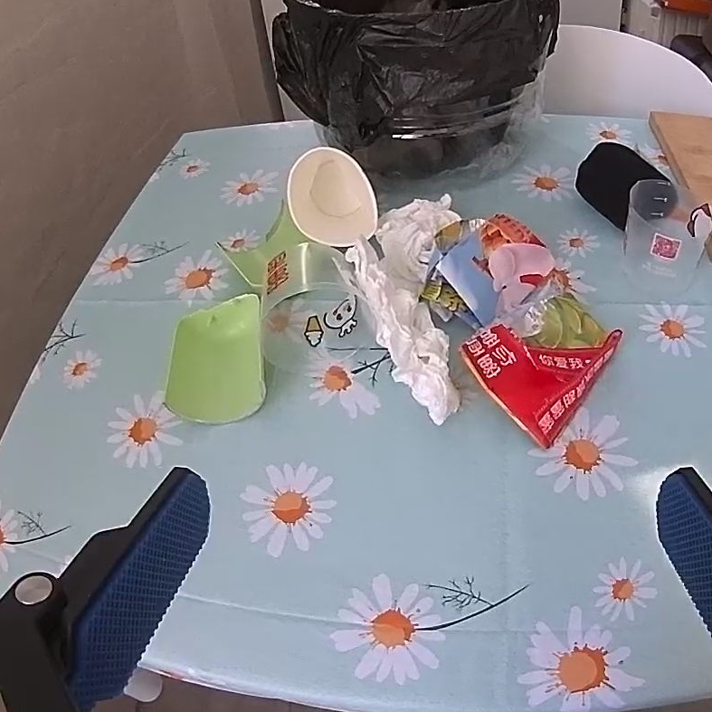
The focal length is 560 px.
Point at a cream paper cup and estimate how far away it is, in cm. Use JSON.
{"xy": [333, 200], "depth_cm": 42.0}
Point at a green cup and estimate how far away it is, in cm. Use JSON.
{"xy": [215, 363], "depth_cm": 36.3}
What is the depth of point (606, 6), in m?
1.292
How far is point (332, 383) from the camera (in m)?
0.382
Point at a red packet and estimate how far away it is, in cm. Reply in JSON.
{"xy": [541, 381], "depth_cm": 35.5}
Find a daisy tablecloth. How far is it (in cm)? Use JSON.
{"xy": [432, 526], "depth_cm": 30.9}
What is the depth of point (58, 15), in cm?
59.1
